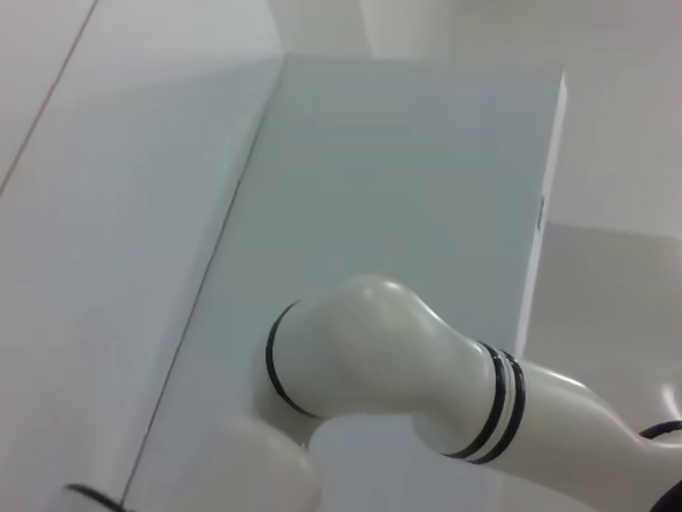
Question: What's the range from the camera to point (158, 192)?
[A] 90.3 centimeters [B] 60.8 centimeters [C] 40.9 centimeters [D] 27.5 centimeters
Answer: A

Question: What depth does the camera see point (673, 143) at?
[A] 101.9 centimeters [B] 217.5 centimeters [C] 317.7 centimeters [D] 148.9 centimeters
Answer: B

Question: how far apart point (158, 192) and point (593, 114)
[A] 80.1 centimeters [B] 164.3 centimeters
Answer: B

